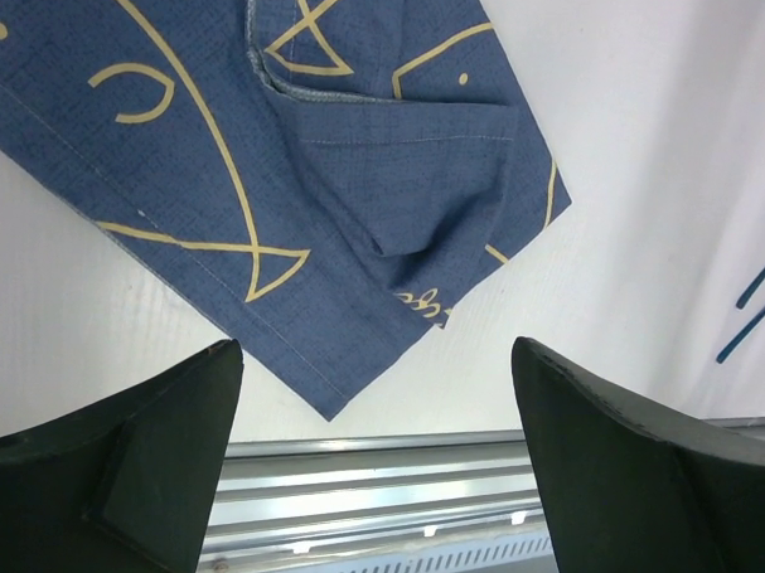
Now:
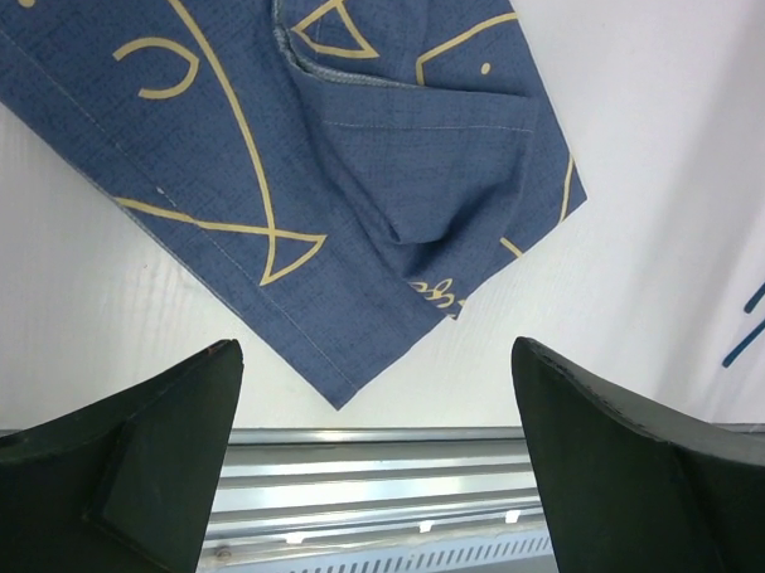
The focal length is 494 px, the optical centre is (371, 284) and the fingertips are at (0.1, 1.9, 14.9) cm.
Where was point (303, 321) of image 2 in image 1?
[290, 335]
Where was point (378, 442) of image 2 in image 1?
[376, 450]
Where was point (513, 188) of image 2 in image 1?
[496, 196]
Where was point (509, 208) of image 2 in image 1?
[492, 216]
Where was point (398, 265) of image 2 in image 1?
[383, 276]
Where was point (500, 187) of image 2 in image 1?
[483, 195]
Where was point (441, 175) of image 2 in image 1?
[422, 187]
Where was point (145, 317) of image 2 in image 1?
[132, 338]
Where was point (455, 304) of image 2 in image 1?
[442, 313]
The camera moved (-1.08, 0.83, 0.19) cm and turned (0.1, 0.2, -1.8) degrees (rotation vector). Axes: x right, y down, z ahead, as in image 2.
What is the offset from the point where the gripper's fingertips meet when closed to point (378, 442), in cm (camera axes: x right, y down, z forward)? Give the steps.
Same point in image 1: (376, 450)
Lens distortion: small
With the camera's turn undone = (376, 450) rotated by (-0.1, -0.2, 1.8) degrees = (369, 451)
Parallax in x = 369 − 378 = -9 px, too small to triangulate
Estimated depth ≈ 38.0 cm
Right of the camera = (x − centre x) × depth ÷ focal length = (378 − 371) × 38.0 ÷ 494 = 0.5 cm
Down from the camera = (y − centre y) × depth ÷ focal length = (442 − 284) × 38.0 ÷ 494 = 12.2 cm
Offset = (right, down, depth) − fingertips = (0.5, 12.2, 38.0) − (0.1, 1.9, 14.9) = (0.4, 10.3, 23.1) cm
Is that point where the fingertips would close? no
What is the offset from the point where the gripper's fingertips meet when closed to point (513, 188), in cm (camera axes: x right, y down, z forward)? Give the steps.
Same point in image 1: (496, 196)
Lens distortion: small, but there's too little parallax to triangulate reliably
Estimated depth ≈ 32.1 cm
Right of the camera = (x − centre x) × depth ÷ focal length = (513 − 371) × 32.1 ÷ 494 = 9.2 cm
Down from the camera = (y − centre y) × depth ÷ focal length = (188 − 284) × 32.1 ÷ 494 = -6.2 cm
Offset = (right, down, depth) − fingertips = (9.2, -6.2, 32.1) − (0.1, 1.9, 14.9) = (9.1, -8.1, 17.2) cm
Is that point where the fingertips would close? no
